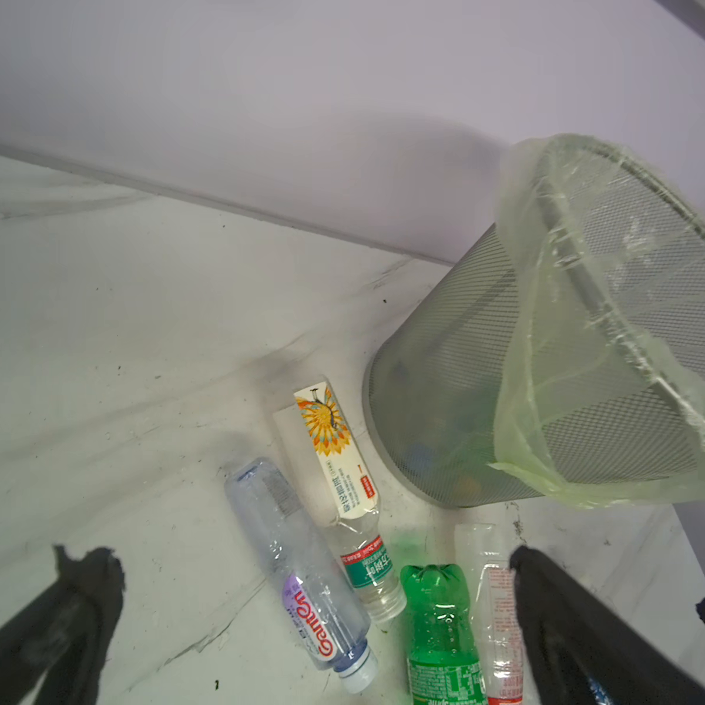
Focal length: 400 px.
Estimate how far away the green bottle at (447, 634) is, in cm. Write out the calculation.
True span ≈ 5.5 cm
Edge pixels: (408, 638), (471, 632)
Apparent span = √((471 - 408)² + (638 - 632)²) = 63 px
Depth = focal length × true span / apparent span = 400 × 5.5 / 63 = 34.9 cm
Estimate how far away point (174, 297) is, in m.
0.432
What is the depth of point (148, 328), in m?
0.404
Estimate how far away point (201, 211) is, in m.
0.499
